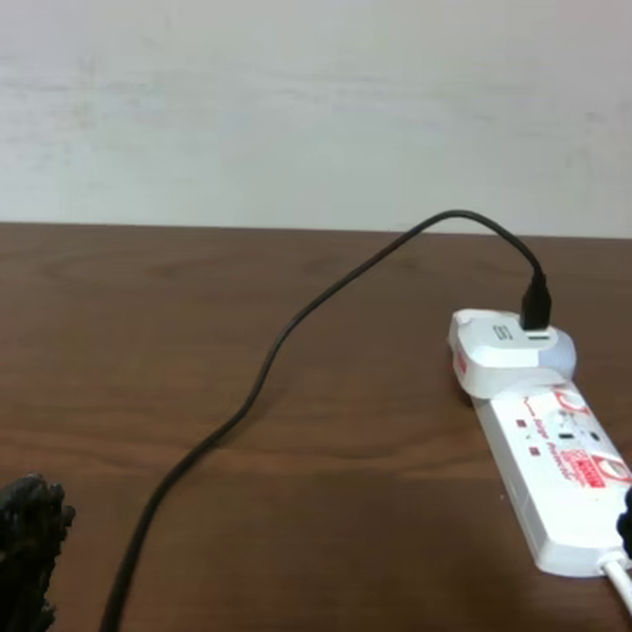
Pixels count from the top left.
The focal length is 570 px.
width of the socket (centimetres)? Leave out the unit. 6.7
Camera distance of the white adapter (centimetres)? Leave out the unit. 33.9
What is the depth value of the socket (centimetres)? Leave out the unit. 29.8
